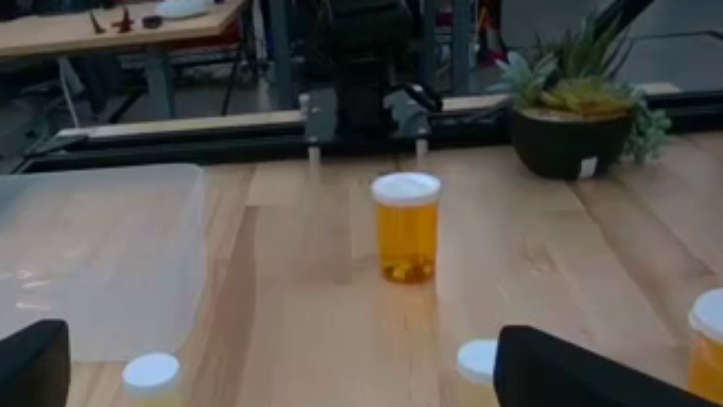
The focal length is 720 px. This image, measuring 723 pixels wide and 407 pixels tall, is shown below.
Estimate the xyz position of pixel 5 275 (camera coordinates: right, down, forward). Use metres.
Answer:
(-0.279, 0.056, 0.523)

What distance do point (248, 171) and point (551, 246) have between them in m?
0.309

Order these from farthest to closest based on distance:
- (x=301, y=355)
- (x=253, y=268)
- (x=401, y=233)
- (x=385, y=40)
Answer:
(x=385, y=40)
(x=253, y=268)
(x=401, y=233)
(x=301, y=355)

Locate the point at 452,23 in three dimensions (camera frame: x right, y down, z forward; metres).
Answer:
(0.297, -0.620, 2.604)

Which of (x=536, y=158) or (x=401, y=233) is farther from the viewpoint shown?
(x=536, y=158)

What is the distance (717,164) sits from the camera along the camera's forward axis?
2.208 feet

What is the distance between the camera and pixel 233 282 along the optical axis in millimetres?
510

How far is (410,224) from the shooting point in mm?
481

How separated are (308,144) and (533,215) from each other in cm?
25.2

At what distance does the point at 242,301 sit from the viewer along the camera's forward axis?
0.484 m

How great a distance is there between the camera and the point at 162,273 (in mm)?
416

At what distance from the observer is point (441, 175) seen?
0.679 meters

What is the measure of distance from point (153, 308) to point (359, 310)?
0.439ft

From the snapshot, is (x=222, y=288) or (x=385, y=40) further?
(x=385, y=40)

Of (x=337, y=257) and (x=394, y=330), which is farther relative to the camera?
(x=337, y=257)

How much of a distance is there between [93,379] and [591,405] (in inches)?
14.78

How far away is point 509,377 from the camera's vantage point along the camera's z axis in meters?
0.108

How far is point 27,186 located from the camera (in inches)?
20.94

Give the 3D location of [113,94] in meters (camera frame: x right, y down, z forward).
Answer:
(-1.231, -0.547, 3.438)

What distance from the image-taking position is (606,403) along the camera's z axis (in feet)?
0.284

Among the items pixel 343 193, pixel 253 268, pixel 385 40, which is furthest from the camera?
pixel 385 40

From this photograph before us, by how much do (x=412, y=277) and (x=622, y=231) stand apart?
16.9 centimetres

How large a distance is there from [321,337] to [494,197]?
247mm
